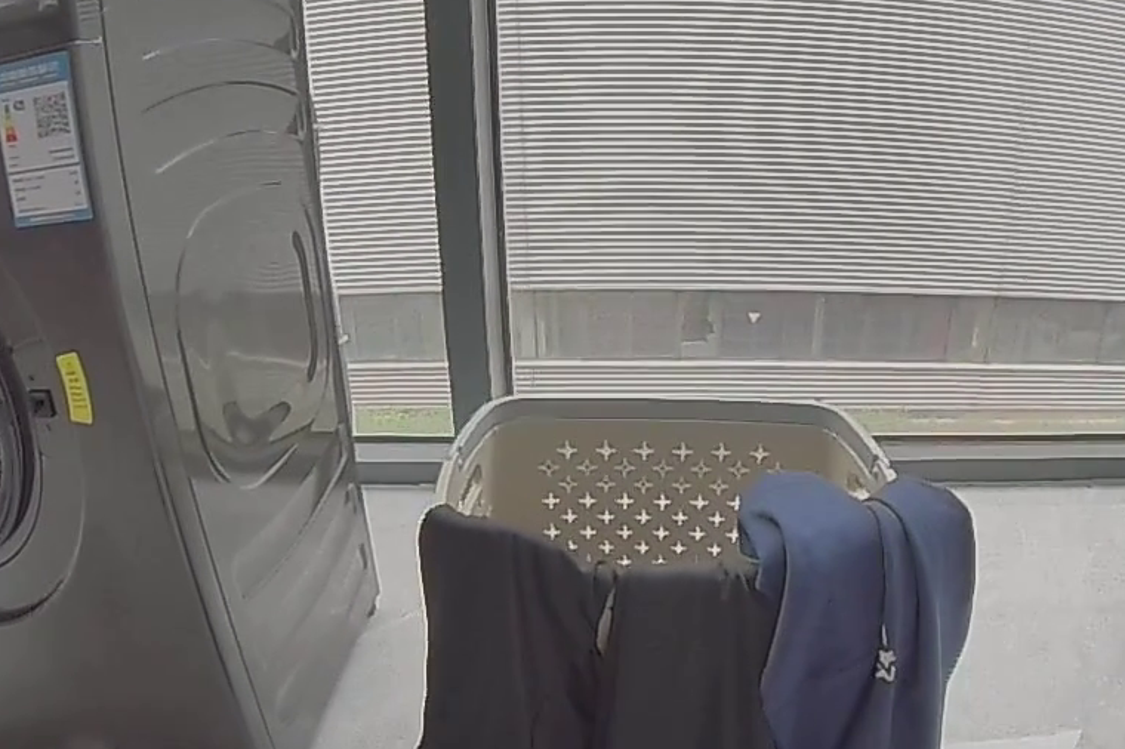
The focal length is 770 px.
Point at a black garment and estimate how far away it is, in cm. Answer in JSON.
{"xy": [512, 606], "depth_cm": 55.3}
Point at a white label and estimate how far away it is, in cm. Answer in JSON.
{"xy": [39, 132], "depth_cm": 41.4}
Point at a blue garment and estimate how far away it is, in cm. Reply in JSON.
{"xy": [868, 582], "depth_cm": 51.7}
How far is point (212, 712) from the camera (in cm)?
62.8
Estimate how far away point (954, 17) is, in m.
1.05
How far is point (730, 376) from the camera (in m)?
1.32
